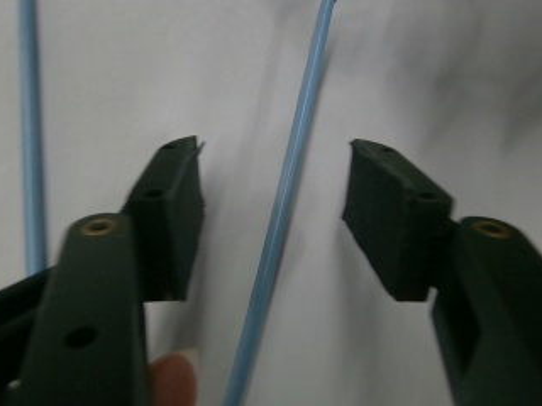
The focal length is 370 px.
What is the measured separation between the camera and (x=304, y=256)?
12.3 cm

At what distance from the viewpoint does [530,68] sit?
163 millimetres

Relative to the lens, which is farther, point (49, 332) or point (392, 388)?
point (392, 388)

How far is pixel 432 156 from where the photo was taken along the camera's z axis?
14.3 centimetres

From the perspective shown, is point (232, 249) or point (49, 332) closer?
point (49, 332)

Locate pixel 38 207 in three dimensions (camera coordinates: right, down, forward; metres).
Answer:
(-0.071, 0.001, 0.109)

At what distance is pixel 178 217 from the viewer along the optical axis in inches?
3.26

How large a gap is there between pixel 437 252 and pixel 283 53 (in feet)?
0.318

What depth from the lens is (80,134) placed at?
11.8cm

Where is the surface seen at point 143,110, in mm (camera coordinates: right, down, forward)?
(-44, -32, 124)

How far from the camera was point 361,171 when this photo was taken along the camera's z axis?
100 millimetres

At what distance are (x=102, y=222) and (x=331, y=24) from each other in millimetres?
122

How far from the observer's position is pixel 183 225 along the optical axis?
8.7 centimetres

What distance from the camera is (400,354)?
0.120 m

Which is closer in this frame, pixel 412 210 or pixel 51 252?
pixel 412 210

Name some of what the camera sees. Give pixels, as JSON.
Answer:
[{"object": "wire", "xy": [280, 229]}]

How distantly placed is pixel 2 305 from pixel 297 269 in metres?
0.080

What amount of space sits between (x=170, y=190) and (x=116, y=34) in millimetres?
84
